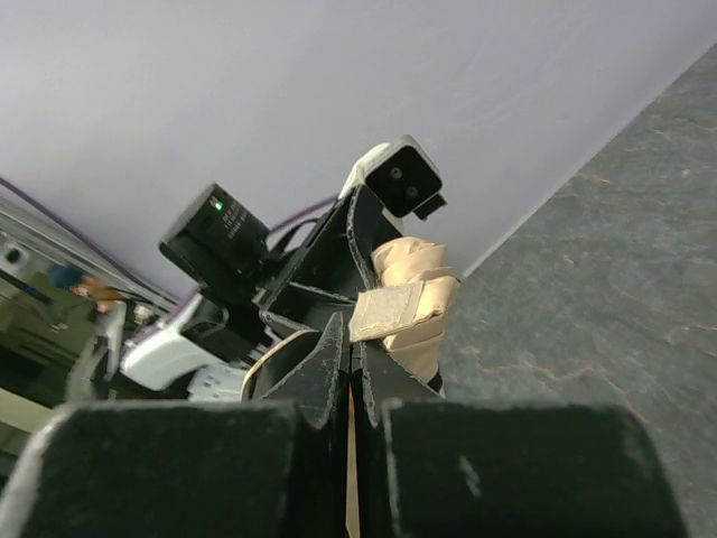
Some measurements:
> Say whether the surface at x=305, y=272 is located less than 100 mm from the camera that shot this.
no
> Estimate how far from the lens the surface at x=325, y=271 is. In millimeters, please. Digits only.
251
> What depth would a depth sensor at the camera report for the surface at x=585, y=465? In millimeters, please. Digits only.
31
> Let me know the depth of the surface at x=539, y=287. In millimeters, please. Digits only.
553
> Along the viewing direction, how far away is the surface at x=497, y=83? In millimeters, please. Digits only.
624
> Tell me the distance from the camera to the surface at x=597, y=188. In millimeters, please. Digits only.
566
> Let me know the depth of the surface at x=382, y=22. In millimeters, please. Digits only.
583
